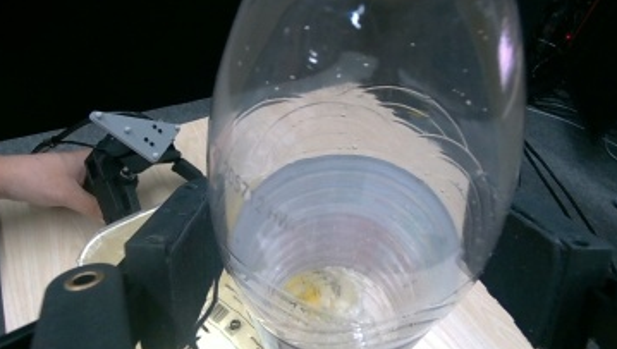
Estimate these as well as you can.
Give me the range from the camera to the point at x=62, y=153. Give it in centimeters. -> About 40.4 centimeters from the camera.
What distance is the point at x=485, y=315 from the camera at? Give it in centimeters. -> I'd say 41.3 centimeters.
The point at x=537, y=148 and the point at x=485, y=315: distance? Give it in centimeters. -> The distance is about 155.1 centimeters.
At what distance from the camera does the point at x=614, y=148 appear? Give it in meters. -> It's 1.745 meters away.
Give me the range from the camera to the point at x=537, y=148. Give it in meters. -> Roughly 1.684 meters.
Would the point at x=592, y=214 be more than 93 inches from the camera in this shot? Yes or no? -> no
